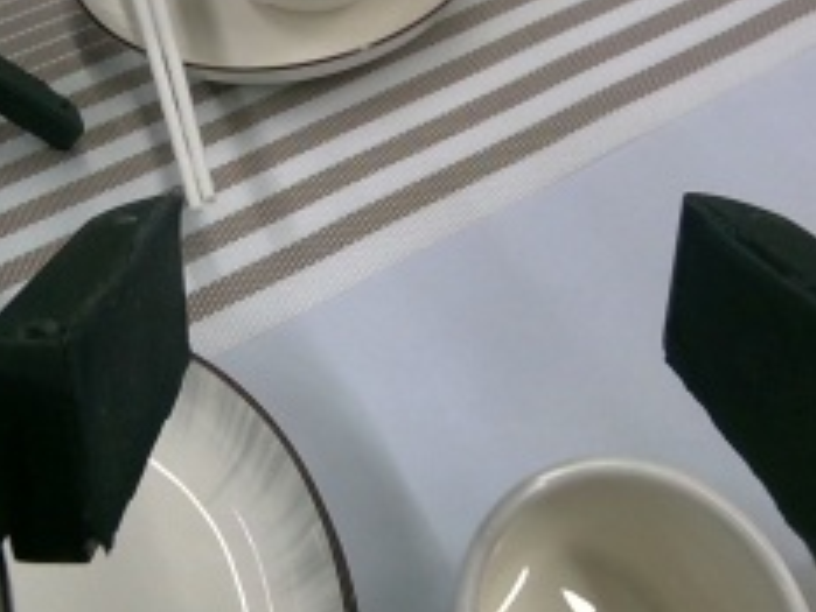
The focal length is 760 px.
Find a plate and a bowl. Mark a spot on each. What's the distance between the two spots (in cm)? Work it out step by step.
Plate: at (246, 43), depth ≈ 31.1 cm
Bowl: at (607, 540), depth ≈ 17.8 cm
Offset in the image plane ≈ 17.8 cm
Depth offset = 31.1 - 17.8 = 13.3 cm
Straight-line distance = √(offset in the image plane² + depth offset²) = √(17.8² + 13.3²) = 22.2 cm
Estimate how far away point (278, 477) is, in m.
0.188
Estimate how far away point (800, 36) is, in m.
0.307
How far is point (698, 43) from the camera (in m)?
0.308
